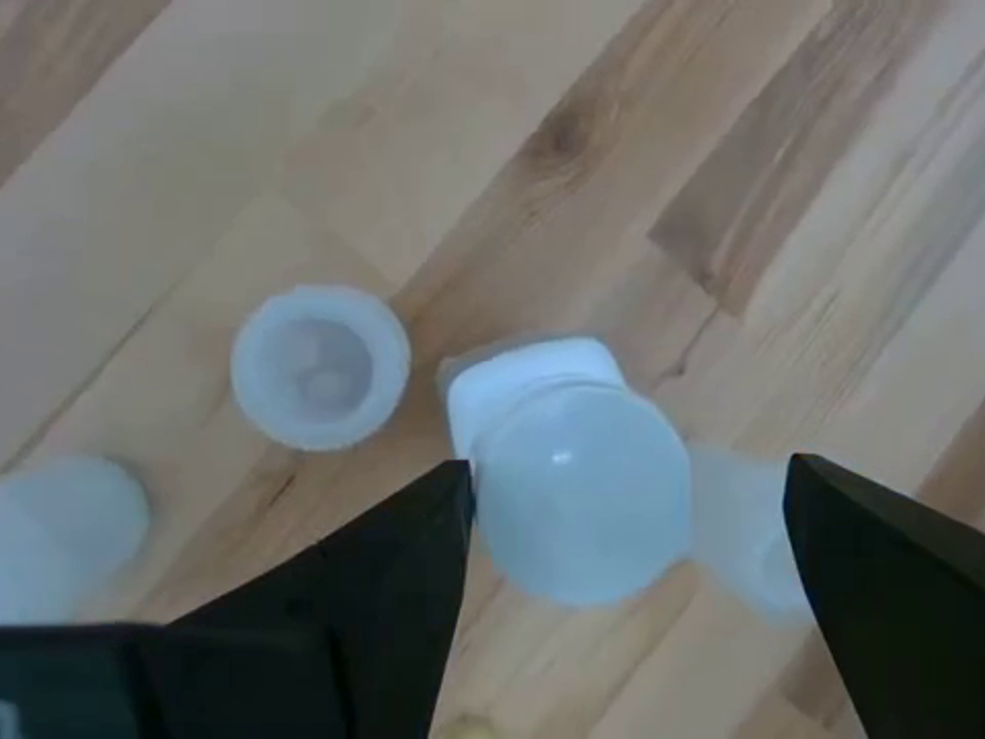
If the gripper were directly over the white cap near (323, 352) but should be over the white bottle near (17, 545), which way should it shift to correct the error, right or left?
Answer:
left
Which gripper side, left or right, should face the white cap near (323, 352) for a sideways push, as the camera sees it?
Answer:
left
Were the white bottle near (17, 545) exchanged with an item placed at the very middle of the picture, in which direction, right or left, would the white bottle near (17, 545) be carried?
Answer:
right
